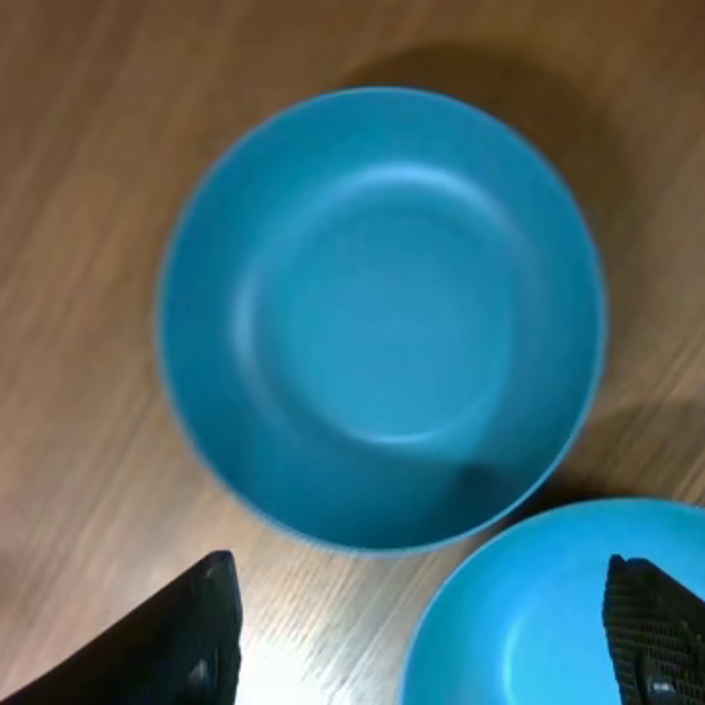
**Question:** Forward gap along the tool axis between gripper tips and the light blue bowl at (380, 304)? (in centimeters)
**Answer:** About 22.6 centimeters.

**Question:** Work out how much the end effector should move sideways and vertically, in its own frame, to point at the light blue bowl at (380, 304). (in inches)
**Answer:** Left: 1.2 inches / down: 1.6 inches.

